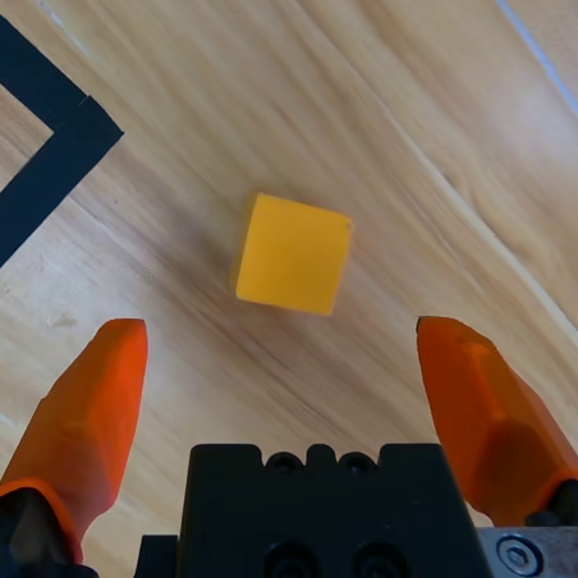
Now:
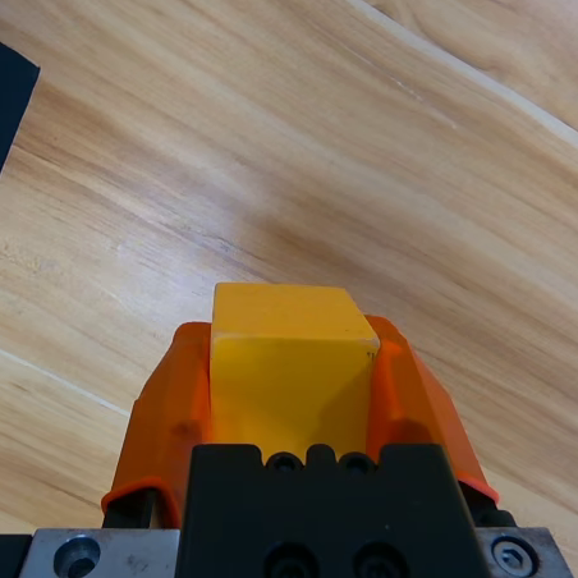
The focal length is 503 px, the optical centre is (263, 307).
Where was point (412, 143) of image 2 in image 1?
[441, 295]
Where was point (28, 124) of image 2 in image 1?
[92, 181]
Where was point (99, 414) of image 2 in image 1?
hidden
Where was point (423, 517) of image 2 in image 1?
on the gripper
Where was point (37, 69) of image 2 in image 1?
[120, 133]
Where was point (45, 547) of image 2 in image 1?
on the gripper
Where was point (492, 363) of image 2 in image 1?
hidden
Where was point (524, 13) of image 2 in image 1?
[550, 215]
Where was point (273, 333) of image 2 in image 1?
hidden
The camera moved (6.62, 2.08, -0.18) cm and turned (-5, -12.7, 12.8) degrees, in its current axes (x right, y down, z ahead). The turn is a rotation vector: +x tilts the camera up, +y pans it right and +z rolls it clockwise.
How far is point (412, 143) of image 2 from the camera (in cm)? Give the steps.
In image 1: (441, 295)
Lens distortion: small
With the camera's turn undone = (441, 295) rotated by (5, 12.7, -12.8) degrees = (568, 190)
Shift in x = 568 - 412 = 156 px
Pixels from centre = 568 - 263 = 305 px
Depth = (focal length * move right - pixels from centre * move ahead) / shift = (503 * 6.62 - 305 * (-0.18)) / 156 = (3329.86 - (-54.9)) / 156 = 3384.76 / 156 = 21.7 cm
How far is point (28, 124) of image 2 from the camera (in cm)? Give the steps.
In image 1: (92, 181)
Lens distortion: small
With the camera's turn undone = (92, 181) rotated by (5, 12.7, -12.8) degrees = (179, 170)
Shift in x = 179 - 28 = 151 px
Pixels from centre = 179 - 263 = -84 px
Depth = (focal length * move right - pixels from centre * move ahead) / shift = (503 * 6.62 - (-84) * (-0.18)) / 151 = (3329.86 - 15.12) / 151 = 3314.74 / 151 = 22.0 cm
